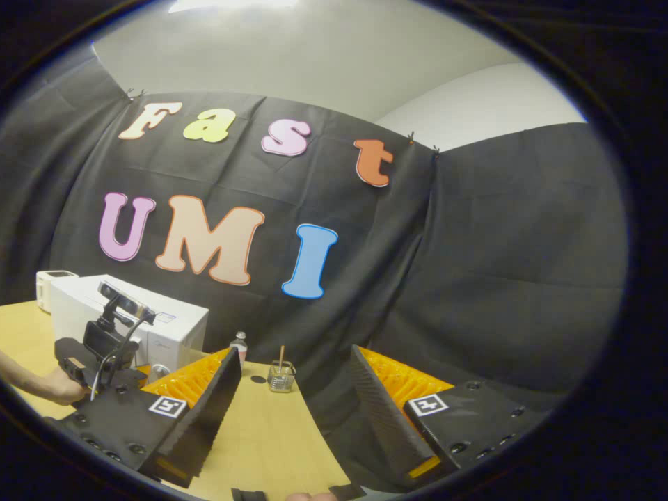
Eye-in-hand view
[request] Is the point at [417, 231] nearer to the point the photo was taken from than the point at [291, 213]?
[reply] no
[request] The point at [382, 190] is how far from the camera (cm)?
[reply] 97 cm
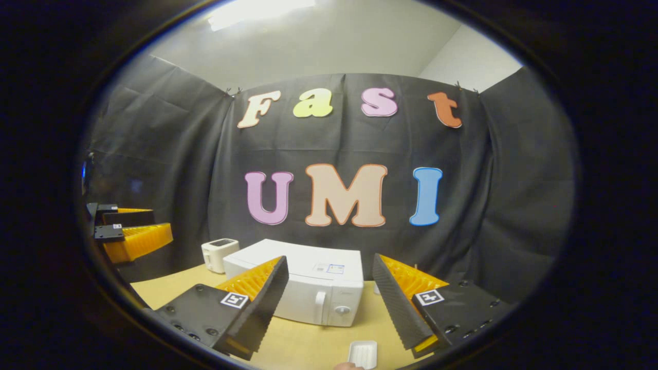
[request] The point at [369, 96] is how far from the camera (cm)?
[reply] 78 cm
